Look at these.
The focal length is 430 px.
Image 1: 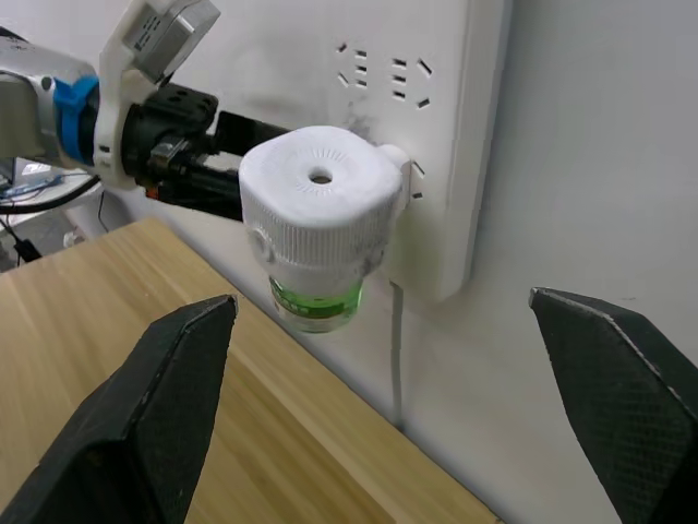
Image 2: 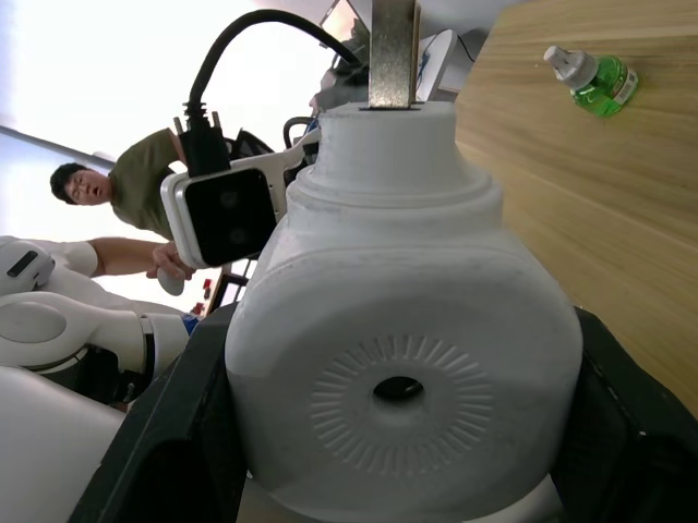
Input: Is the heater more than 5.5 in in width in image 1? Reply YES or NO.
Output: NO
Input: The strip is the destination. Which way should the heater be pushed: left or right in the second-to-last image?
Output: right
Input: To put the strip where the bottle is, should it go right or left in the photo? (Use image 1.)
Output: left
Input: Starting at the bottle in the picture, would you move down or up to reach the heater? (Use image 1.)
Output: up
